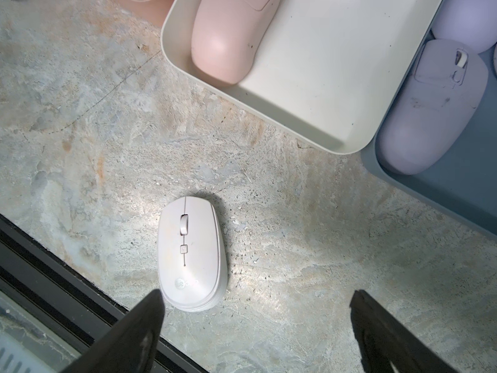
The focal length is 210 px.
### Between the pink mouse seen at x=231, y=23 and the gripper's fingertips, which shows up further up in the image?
In the image, the pink mouse seen at x=231, y=23 appears further up.

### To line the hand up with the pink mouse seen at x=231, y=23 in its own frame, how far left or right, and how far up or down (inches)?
The sideways and vertical offset from the gripper's axis to the pink mouse seen at x=231, y=23 is 0.8 inches to the left and 4.8 inches up.

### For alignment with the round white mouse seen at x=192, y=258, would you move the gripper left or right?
Left, I think.

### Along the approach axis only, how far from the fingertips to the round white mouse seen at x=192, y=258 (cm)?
7.2 centimeters more.

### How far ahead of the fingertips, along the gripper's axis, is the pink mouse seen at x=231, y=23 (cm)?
The pink mouse seen at x=231, y=23 is 15.3 centimeters ahead.

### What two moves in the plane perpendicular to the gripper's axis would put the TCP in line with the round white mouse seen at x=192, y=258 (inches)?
Go 2.1 inches to the left and 1.8 inches down.

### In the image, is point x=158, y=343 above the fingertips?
No.

